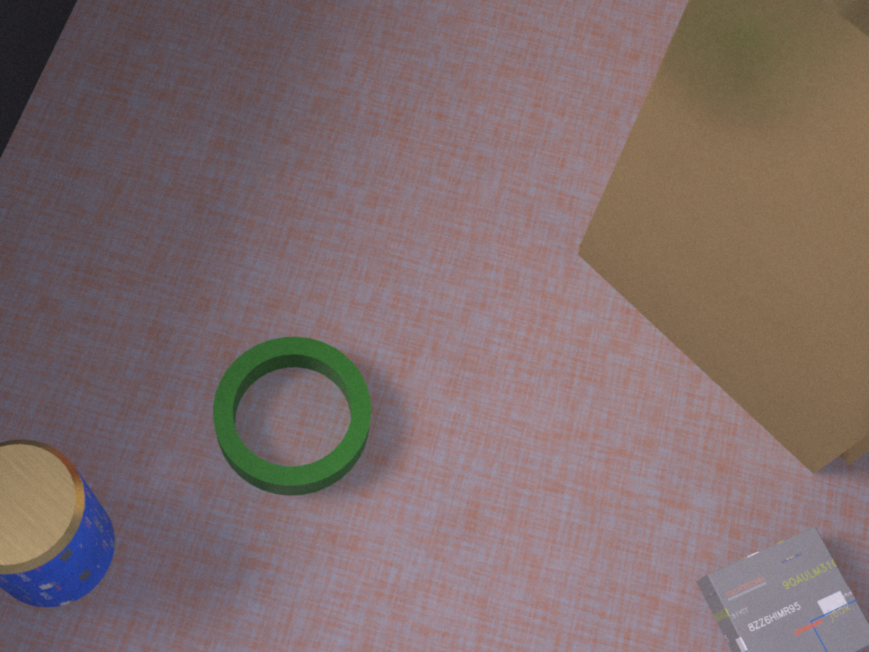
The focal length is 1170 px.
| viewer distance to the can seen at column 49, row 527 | 0.62 meters |
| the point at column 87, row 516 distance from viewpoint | 0.64 meters |
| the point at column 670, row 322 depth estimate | 0.80 meters |
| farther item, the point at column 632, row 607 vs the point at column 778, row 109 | the point at column 632, row 607 |
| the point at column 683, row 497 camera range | 0.77 meters |
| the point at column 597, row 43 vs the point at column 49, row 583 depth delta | 0.26 meters |
